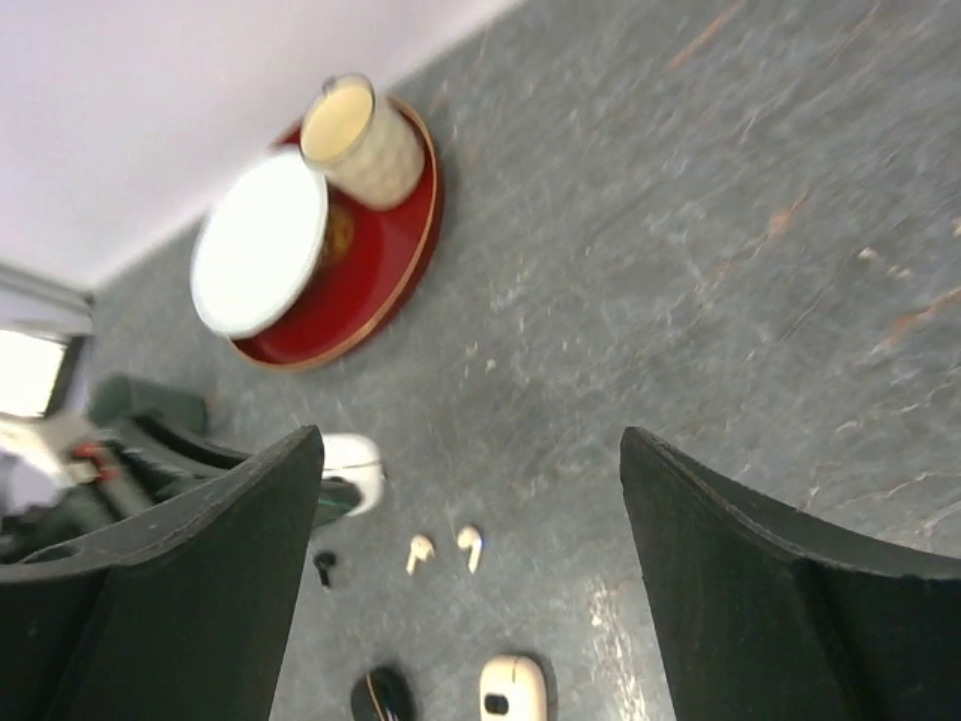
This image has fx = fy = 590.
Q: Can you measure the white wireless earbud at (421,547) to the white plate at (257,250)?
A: About 387 mm
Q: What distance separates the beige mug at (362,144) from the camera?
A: About 501 mm
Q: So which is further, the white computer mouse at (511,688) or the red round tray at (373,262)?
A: The red round tray
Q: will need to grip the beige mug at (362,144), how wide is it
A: About 117 mm
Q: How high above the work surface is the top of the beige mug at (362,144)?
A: About 90 mm
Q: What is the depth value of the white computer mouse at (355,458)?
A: About 312 mm
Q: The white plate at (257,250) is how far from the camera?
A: About 648 mm
